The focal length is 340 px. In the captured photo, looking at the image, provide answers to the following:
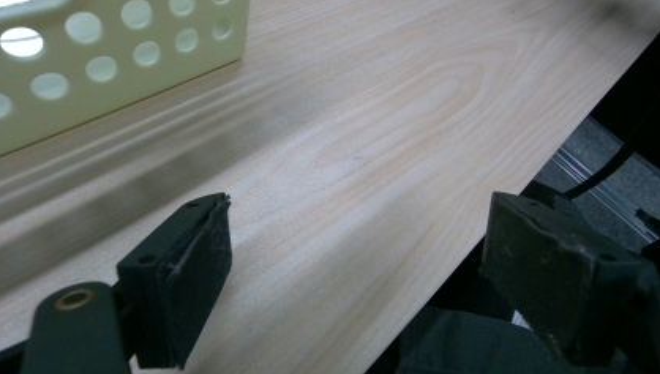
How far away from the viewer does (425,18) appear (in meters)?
0.211

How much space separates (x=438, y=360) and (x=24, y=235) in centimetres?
19.4

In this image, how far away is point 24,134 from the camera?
108 mm

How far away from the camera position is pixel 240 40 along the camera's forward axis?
143 millimetres

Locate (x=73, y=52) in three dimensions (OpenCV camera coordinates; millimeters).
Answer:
(-74, -39, 98)

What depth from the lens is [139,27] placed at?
10.6 centimetres

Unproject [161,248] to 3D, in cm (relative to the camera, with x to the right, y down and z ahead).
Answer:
(-3.2, 1.2, 6.4)

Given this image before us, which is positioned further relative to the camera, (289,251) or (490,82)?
(490,82)

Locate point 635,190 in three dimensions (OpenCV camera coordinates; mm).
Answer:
(1008, 11, 1115)

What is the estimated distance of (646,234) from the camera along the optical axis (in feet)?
3.374

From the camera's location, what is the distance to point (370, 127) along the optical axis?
15.6 cm

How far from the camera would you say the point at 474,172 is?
15.8 centimetres

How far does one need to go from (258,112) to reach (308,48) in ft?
0.166

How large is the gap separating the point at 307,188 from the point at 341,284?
0.038 metres

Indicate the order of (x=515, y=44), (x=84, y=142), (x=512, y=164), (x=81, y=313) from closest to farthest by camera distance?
(x=81, y=313) < (x=84, y=142) < (x=512, y=164) < (x=515, y=44)

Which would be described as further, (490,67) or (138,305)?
(490,67)

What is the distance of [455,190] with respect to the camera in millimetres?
151

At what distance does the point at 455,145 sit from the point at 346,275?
8.6 centimetres

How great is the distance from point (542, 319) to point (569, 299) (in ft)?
0.034

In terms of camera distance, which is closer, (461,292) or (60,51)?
(60,51)

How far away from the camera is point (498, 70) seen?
0.203 m

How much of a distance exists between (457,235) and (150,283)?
116mm

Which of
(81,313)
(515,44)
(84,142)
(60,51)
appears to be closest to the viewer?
(81,313)
